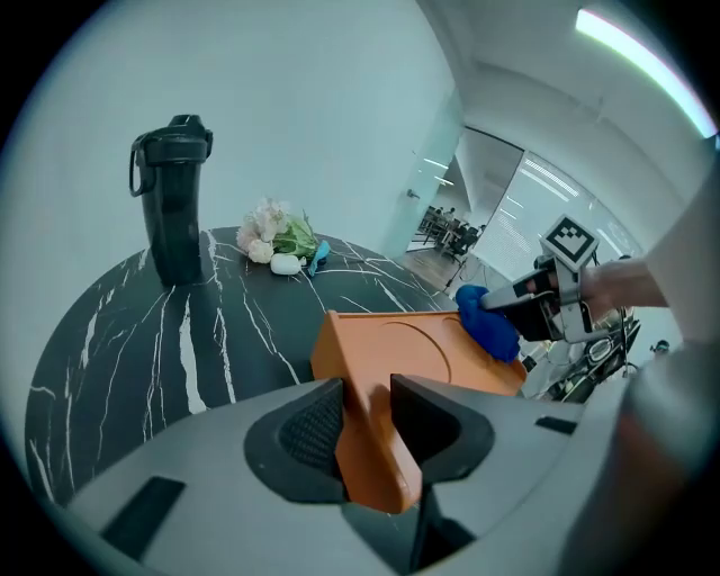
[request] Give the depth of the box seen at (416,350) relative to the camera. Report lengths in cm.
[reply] 14.8
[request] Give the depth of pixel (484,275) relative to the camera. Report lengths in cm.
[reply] 175.2
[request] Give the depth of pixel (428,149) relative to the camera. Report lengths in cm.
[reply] 148.7
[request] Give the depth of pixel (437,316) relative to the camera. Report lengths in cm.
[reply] 20.2
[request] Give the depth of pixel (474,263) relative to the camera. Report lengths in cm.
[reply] 179.9
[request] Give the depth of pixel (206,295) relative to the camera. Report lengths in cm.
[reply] 18.2
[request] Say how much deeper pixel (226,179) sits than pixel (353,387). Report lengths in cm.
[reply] 46.3
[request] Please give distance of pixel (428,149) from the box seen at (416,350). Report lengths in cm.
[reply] 222.4
